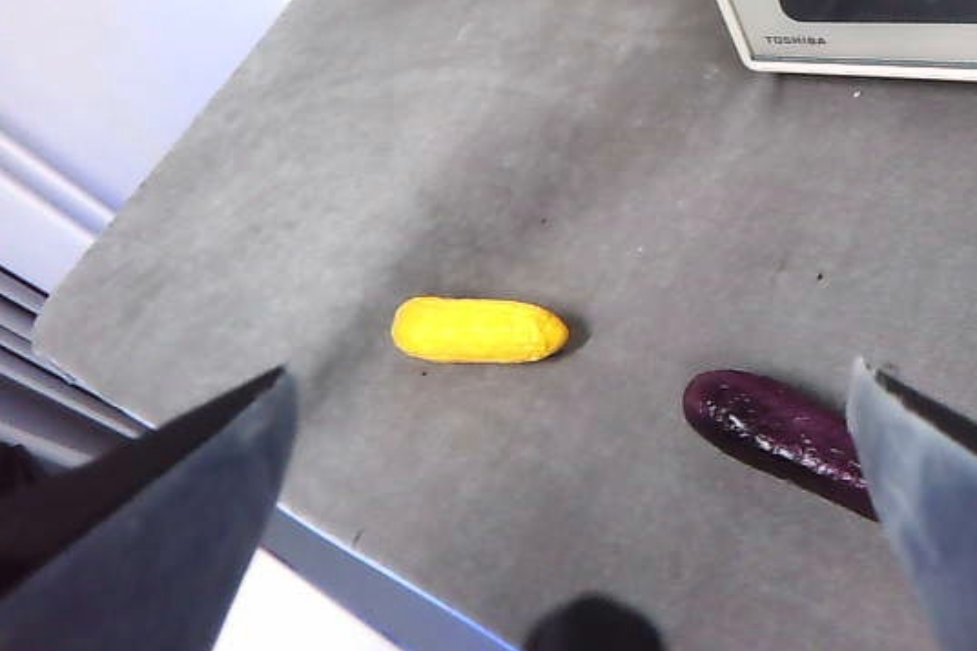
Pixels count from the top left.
1. Would a 100 mm advance of the TCP along its approach vector fall short of the eggplant? Yes or no?
Yes
2. sideways + vertical offset from gripper axis to the eggplant
Measure in millimetres.
right by 97, down by 172
3. How far is the corn in front of your fingers, counting only the gripper's forward direction, in millimetres?
350
4. In which lateral direction, left or right, does the corn sit relative to the gripper?
left
